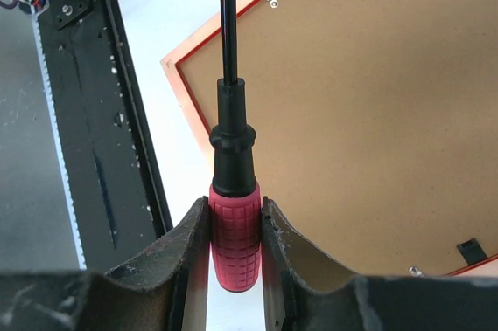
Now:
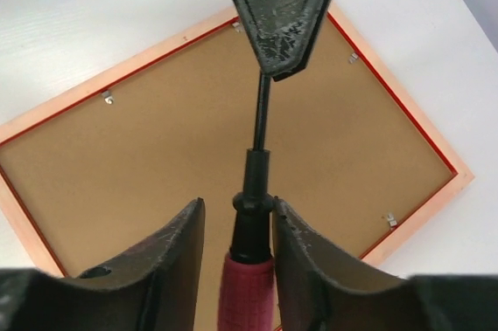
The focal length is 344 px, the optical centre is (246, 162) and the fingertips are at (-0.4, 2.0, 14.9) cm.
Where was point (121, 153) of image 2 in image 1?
[283, 60]
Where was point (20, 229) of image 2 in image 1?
[197, 132]
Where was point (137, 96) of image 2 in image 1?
out of view
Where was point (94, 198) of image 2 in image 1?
[257, 106]
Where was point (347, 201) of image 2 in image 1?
out of view
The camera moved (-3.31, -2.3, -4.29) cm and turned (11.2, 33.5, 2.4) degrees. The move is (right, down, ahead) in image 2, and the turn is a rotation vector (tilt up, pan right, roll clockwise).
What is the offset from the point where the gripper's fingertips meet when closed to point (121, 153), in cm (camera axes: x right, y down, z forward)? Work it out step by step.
Same point in image 1: (283, 60)
Lens distortion: small
With the camera's turn undone = (283, 60) rotated by (-11.2, -33.5, -2.4) degrees = (67, 127)
Shift in x = 67 - 121 = -54 px
Pixels from centre = 67 - 246 = -179 px
Depth = (focal length * move right - pixels from centre * move ahead) / shift = (344 * (-3.31) - (-179) * (-4.29)) / (-54) = (-1138.64 - 767.91) / (-54) = -1906.55 / (-54) = 35.3 cm
Right of the camera: about -13.0 cm
Down from the camera: about -1.0 cm
Offset = (right, down, depth) - fingertips = (-13.0, -1.0, 35.3) - (-0.4, 2.0, 14.9) = (-12.6, -3.0, 20.4) cm
Is that point where the fingertips would close? no
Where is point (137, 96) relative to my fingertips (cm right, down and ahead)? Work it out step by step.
Same point in image 1: out of view, so can't triangulate
Estimated depth: about 37.4 cm
Right of the camera = (x - centre x) * depth / focal length = (137 - 246) * 37.4 / 344 = -11.9 cm
Down from the camera = (y - centre y) * depth / focal length = (96 - 162) * 37.4 / 344 = -7.2 cm
Offset = (right, down, depth) - fingertips = (-11.9, -7.2, 37.4) - (-0.4, 2.0, 14.9) = (-11.5, -9.2, 22.5) cm
Is that point where the fingertips would close? no
